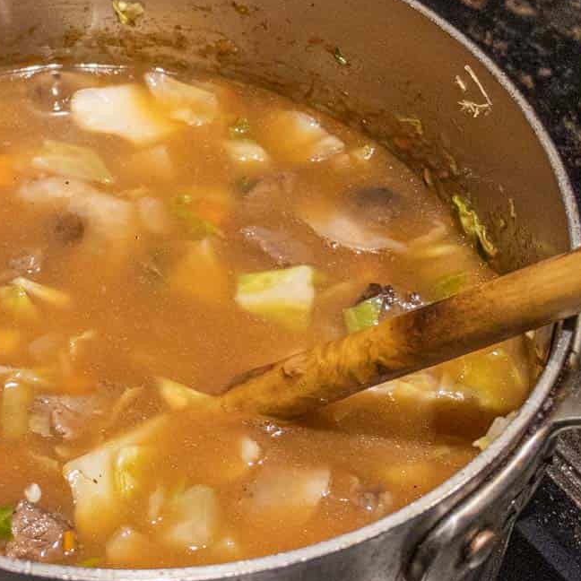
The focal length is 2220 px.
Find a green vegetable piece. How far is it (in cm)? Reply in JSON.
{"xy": [280, 295], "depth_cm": 60.3}
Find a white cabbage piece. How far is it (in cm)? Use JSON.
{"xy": [102, 479], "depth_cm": 55.2}
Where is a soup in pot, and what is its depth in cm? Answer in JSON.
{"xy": [92, 319], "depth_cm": 59.6}
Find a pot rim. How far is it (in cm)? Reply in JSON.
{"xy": [125, 576], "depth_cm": 43.8}
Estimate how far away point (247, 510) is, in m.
0.550
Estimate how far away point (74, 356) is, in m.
0.585
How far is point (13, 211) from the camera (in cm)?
62.6
